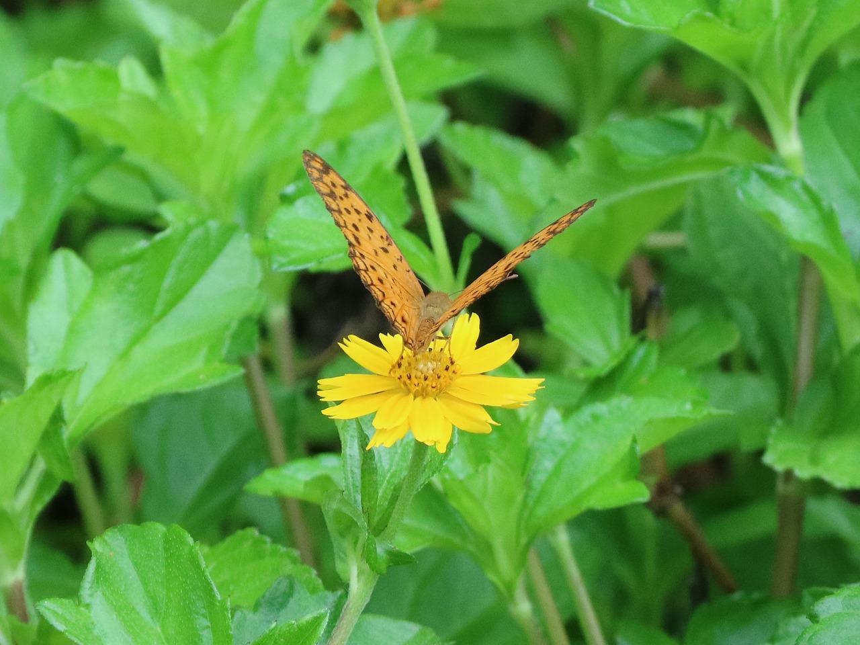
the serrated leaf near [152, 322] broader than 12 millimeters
Yes.
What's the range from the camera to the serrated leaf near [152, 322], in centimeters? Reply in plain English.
The camera sees the serrated leaf near [152, 322] at a depth of 18.2 centimeters.
